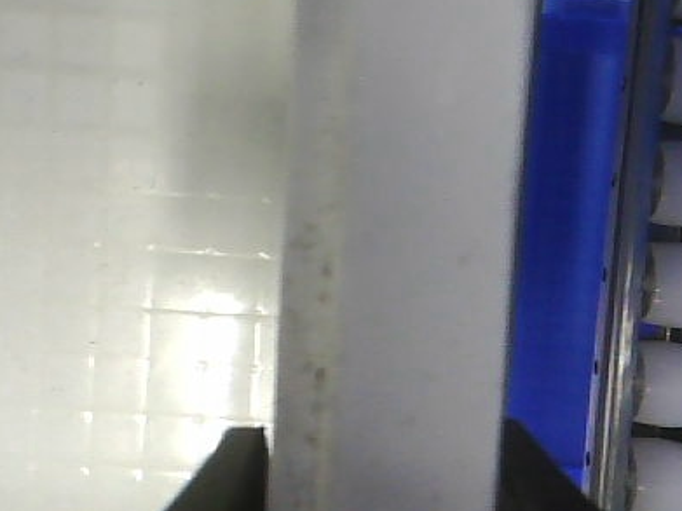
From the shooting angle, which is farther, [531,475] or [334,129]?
[531,475]

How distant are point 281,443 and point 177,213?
0.685 ft

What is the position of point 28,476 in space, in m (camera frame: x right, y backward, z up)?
(-0.105, -0.300, -0.075)

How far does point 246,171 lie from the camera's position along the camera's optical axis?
297 millimetres

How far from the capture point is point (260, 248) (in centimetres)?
30.3

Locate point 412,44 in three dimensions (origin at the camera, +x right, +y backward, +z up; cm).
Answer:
(0.7, -8.0, 1.9)

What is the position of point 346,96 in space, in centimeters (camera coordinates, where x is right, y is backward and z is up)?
(0.1, -8.0, 1.5)

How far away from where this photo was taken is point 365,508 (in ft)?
0.272

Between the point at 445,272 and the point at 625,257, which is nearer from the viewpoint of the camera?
the point at 445,272

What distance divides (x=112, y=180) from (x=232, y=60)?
5.6 centimetres

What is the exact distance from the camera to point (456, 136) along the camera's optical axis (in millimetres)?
81

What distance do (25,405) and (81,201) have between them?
0.230 ft

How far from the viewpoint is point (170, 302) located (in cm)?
29.5

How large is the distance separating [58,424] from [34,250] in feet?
0.193

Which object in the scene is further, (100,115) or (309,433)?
(100,115)

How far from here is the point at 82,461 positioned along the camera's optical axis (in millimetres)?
301

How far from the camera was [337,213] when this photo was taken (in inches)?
3.20

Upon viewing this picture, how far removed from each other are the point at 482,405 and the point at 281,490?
24 mm

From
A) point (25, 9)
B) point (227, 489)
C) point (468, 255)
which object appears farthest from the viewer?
point (25, 9)

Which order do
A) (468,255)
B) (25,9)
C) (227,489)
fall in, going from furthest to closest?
(25,9) > (227,489) > (468,255)

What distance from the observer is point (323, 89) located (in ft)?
0.274

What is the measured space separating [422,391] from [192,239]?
0.717ft

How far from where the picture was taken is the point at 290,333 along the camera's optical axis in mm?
88
